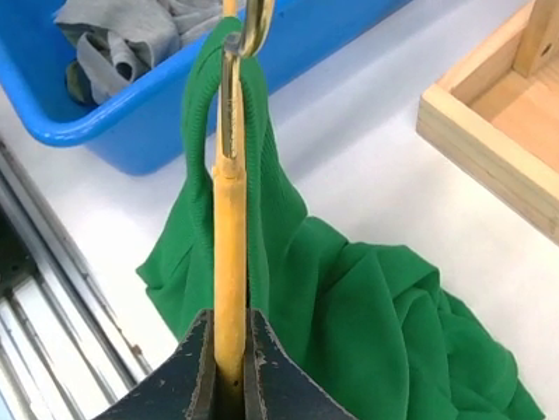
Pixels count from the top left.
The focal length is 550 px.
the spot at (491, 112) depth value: 18 inches
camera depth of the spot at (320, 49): 19 inches
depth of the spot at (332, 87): 20 inches
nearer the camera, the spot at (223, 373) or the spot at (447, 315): the spot at (223, 373)
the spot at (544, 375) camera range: 15 inches
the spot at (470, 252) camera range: 16 inches
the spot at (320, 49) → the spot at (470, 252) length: 8 inches
